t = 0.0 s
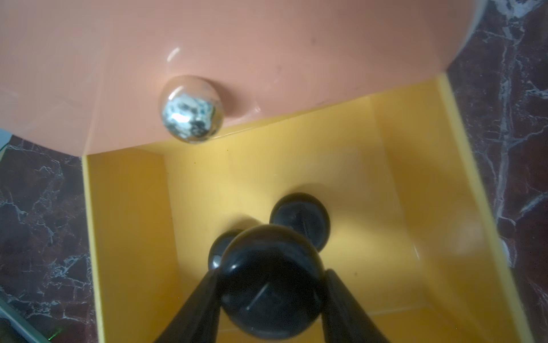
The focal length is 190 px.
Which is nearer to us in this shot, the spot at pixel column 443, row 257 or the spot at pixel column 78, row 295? The spot at pixel column 443, row 257 is closer.
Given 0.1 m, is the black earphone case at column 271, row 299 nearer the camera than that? Yes.
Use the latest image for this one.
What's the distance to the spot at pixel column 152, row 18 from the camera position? Estimated at 0.051 m.
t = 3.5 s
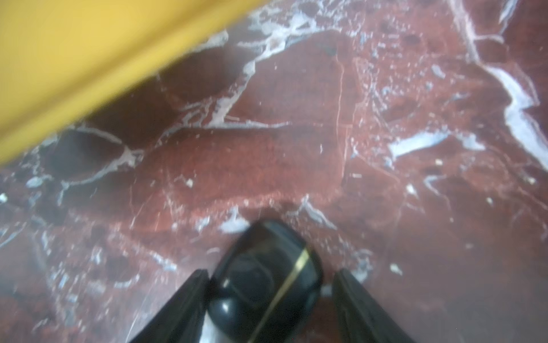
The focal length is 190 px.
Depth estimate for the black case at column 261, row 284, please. I'd estimate 0.086 m.
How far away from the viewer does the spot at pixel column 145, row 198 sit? Maybe 0.126 m.
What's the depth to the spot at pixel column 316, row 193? It's about 0.113 m away.
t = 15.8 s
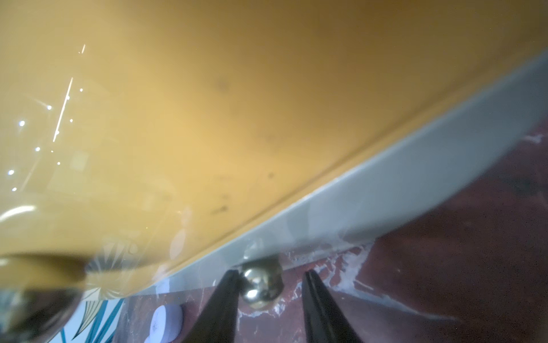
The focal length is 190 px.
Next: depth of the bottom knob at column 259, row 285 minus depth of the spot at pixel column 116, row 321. Just about -0.473 m.
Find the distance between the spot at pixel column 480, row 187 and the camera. Roughly 0.089 m from the viewpoint.
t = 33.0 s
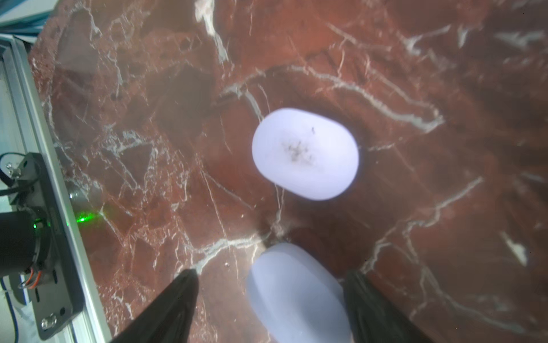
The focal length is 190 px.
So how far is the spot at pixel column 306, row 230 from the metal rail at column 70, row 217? About 0.270 m, straight-line.
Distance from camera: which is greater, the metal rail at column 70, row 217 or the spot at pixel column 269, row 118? The metal rail at column 70, row 217 is the farther one.
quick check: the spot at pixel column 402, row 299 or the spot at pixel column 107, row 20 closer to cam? It looks like the spot at pixel column 402, row 299 is nearer.
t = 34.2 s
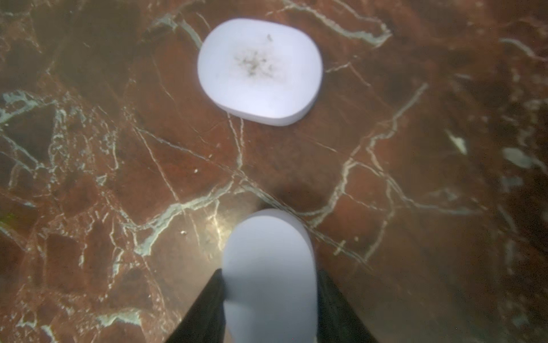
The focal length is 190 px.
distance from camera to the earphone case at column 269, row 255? 0.080 m from the camera.
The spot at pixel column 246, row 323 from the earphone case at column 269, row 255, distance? I'd say 0.029 m.
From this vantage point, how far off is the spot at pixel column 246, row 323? It's 0.081 m away.
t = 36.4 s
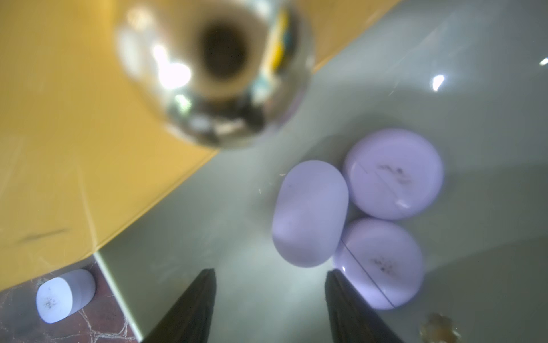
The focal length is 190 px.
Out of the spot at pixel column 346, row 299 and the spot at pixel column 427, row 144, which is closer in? I'd say the spot at pixel column 346, row 299.
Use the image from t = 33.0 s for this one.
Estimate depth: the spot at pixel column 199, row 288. Its depth is about 0.152 m.
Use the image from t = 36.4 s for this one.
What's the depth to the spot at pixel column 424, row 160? Maybe 0.098 m.
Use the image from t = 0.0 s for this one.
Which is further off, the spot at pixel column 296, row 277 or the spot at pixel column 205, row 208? The spot at pixel column 205, row 208 sits farther back.
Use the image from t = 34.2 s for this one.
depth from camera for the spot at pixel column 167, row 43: Roughly 0.122 m.
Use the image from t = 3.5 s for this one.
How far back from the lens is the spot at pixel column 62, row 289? Roughly 0.117 m from the viewpoint.
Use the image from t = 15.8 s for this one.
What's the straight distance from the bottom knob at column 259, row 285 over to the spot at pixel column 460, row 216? About 0.100 m.
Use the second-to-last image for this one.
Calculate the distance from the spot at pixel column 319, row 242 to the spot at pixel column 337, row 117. About 0.066 m apart.
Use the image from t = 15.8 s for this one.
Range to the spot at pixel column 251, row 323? Estimated at 0.170 m.
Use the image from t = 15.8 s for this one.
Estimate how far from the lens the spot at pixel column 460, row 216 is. About 0.092 m.
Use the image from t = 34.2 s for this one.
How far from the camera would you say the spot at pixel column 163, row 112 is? Depth: 0.122 m.
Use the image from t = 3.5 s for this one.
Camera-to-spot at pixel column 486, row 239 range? Looks like 0.096 m.
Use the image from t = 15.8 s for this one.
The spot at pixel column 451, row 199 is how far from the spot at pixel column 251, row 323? 0.173 m or so.
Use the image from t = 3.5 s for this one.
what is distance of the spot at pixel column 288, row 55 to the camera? It's 0.142 m away.
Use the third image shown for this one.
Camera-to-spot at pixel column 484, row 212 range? Looks like 0.087 m.
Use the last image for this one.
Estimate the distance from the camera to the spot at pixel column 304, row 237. Maybe 0.111 m.
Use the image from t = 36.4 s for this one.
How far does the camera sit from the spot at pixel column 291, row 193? Depth: 0.113 m.
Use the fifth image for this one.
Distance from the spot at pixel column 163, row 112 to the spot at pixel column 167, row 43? 0.041 m or so.
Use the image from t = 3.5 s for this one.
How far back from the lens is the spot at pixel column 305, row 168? 0.118 m, roughly.
